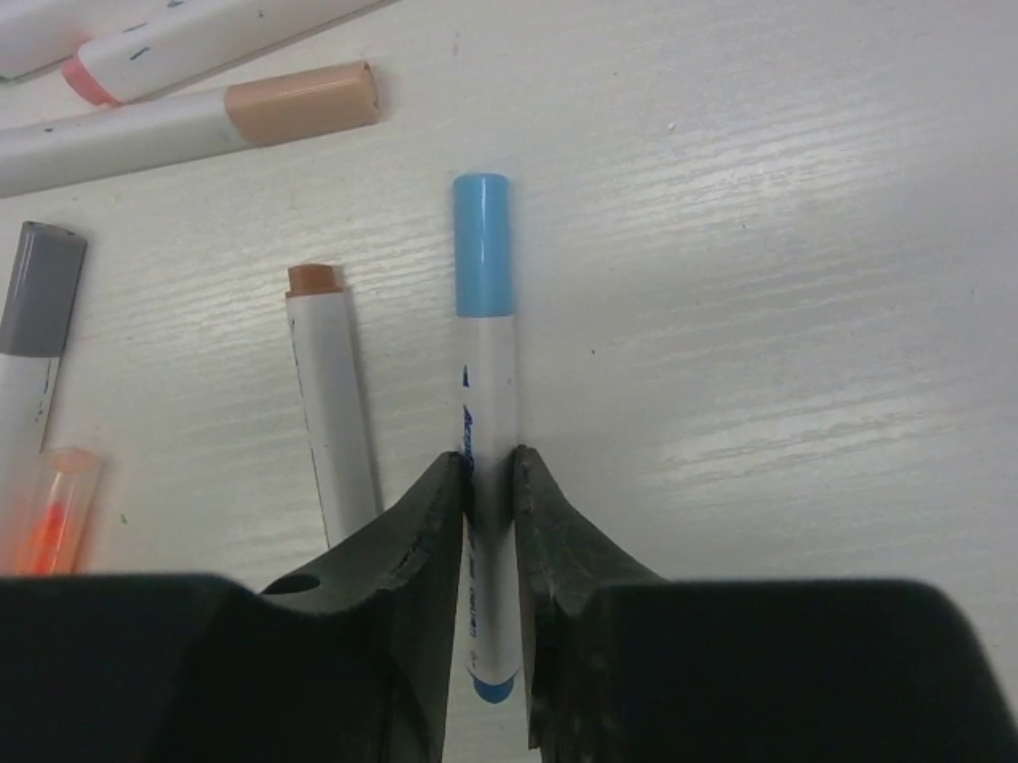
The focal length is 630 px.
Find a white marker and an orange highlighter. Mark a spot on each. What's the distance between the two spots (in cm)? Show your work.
White marker: at (485, 309), depth ≈ 13.3 cm
Orange highlighter: at (61, 493), depth ≈ 15.2 cm
Difference across the image ≈ 11.3 cm
Depth difference = 15.2 - 13.3 = 1.9 cm
Distance = √(difference across the image² + depth difference²) = √(11.3² + 1.9²) = 11.5 cm
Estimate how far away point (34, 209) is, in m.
0.143
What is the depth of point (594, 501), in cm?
14.7
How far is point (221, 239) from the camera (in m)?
0.141
